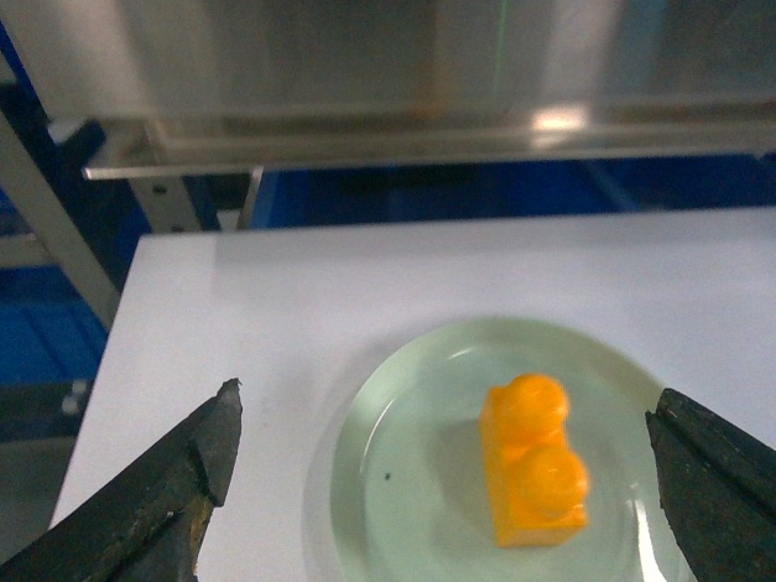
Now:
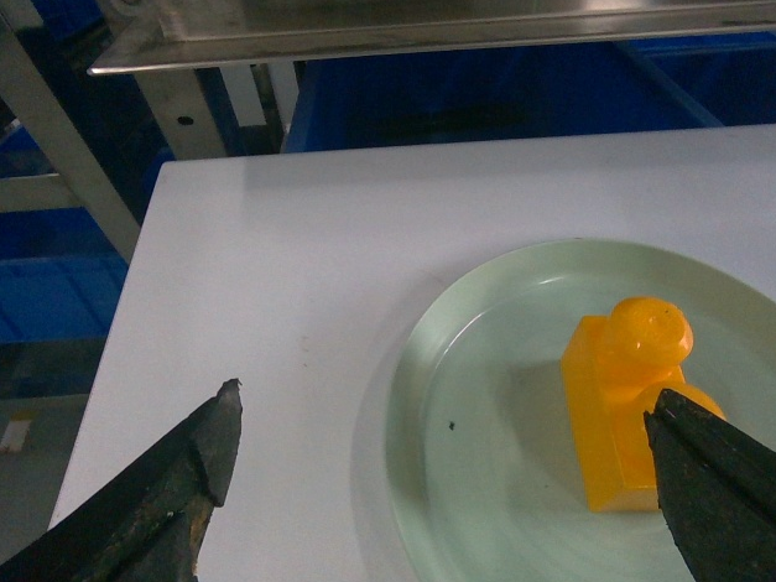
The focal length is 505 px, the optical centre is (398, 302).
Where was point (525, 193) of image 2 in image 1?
[458, 272]
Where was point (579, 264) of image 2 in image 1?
[498, 337]
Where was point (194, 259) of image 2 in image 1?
[168, 327]
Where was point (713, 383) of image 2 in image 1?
[600, 438]
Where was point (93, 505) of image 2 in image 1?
on the gripper
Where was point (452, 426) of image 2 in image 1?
[387, 477]
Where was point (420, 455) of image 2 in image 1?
[360, 502]
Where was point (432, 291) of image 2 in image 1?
[376, 359]
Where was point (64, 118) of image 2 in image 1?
[47, 188]
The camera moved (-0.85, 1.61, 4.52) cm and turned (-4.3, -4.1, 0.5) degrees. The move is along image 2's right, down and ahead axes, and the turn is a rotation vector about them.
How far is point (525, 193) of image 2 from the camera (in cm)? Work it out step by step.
In image 1: (458, 272)
Lens distortion: small
Without the rotation = (458, 272) rotated by (4.3, 4.1, -0.5) degrees = (495, 232)
Shift in y = 232 − 193 = 39 px
Pixels from centre = 232 − 302 = -70 px
Depth = (focal length × move down − pixels from centre × move ahead) ÷ shift = (505 × 1.61 − (-70) × 4.52) ÷ 39 = (813.05 − (-316.4)) ÷ 39 = 1129.45 ÷ 39 = 29.0 cm
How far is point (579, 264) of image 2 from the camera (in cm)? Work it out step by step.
In image 1: (498, 337)
Lens distortion: small
Without the rotation = (498, 337) rotated by (4.3, 4.1, -0.5) degrees = (536, 298)
Shift in x = 536 − 579 = -43 px
Pixels from centre = 536 − 398 = 138 px
Depth = (focal length × move right − pixels from centre × move ahead) ÷ shift = (505 × (-0.85) − 138 × 4.52) ÷ (-43) = (-429.25 − 623.76) ÷ (-43) = -1053.01 ÷ (-43) = 24.5 cm
